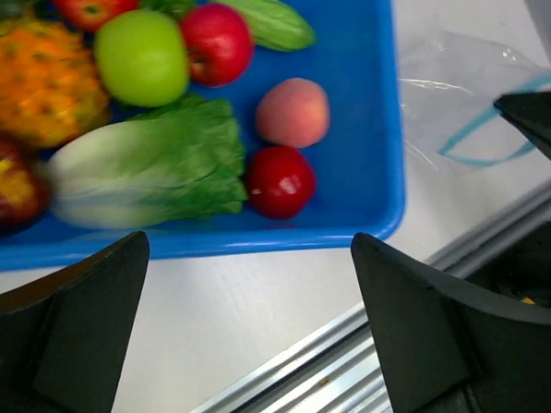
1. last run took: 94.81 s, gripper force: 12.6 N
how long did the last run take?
the last run took 94.81 s.
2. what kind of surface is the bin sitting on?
a plain white tabletop
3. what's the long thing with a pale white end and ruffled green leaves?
it looks like a head of napa cabbage.
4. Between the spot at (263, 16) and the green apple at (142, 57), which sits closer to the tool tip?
the green apple
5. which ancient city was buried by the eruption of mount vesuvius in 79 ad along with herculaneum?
that was pompeii.
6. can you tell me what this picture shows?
a robot gripper is held over a blue bin of colorful fruits and vegetables, with a clear plastic bag off to the side.
